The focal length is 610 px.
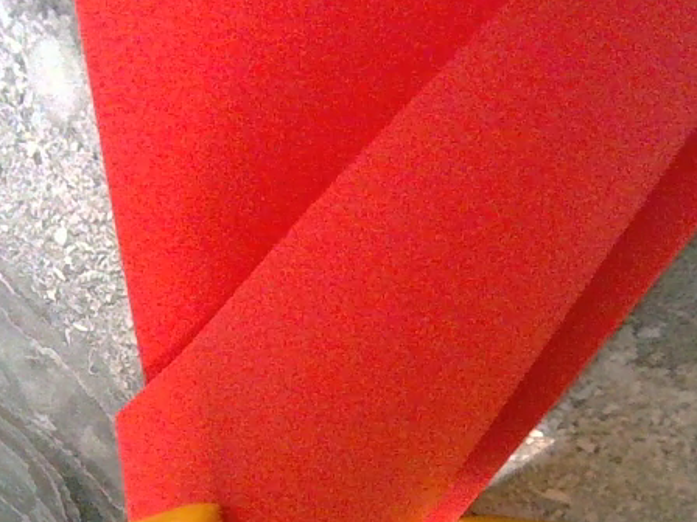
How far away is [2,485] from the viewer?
0.491 feet

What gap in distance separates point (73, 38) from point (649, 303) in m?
0.085

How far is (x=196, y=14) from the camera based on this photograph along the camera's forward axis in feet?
0.241

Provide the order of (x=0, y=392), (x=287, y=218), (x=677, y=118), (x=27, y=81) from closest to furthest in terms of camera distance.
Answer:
(x=677, y=118), (x=287, y=218), (x=27, y=81), (x=0, y=392)

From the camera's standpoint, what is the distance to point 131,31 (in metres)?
0.077

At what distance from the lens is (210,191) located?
0.266ft

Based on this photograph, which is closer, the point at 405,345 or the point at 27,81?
the point at 405,345

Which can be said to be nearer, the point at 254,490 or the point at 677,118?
the point at 677,118

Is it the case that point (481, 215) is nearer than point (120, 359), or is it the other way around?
point (481, 215)

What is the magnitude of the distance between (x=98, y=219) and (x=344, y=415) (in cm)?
5.4

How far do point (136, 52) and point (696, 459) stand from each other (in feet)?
0.273

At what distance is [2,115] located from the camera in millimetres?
103

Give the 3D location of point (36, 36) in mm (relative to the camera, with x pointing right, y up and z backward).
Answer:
(-47, 34, -94)

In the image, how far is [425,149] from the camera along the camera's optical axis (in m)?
0.065

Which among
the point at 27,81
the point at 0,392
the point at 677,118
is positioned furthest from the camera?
the point at 0,392

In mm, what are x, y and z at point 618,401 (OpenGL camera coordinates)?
(32, -17, -70)

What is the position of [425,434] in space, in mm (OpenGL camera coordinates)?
(9, -21, -73)

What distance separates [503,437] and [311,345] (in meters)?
0.027

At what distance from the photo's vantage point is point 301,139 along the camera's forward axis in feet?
0.241

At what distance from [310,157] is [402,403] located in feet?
0.104

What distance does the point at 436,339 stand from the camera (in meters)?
0.069

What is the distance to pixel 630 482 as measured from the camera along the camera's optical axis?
7.2 cm
